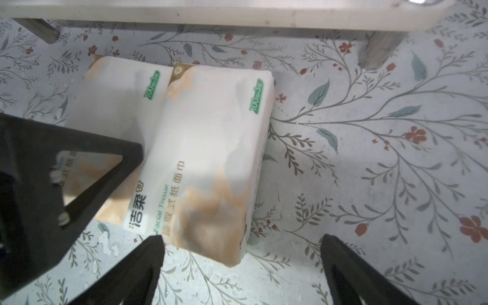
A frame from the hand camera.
**From the hand camera, give the white tissue pack at x=195, y=112's vertical offset from the gripper centerline.
A. down 5.3cm B. up 5.3cm**
B

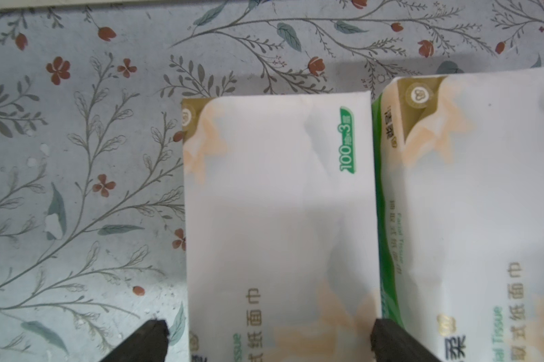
**From the hand camera, give the outer white pack at x=492, y=282's vertical offset from the gripper centerline.
A. up 2.0cm B. down 2.0cm**
A

